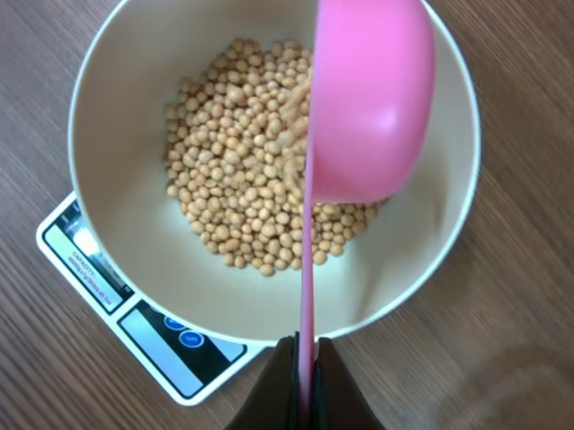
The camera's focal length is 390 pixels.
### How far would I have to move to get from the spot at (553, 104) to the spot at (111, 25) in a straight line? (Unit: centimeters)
approx 27.0 centimeters

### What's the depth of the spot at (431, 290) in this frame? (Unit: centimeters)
25.7 centimeters or so.

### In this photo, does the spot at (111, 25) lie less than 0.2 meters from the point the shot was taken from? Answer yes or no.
Yes

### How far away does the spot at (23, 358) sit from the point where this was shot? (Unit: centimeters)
Maybe 26.8 centimeters.

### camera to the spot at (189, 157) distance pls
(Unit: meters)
It's about 0.206 meters away.

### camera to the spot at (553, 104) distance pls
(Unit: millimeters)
That's 254 millimeters.

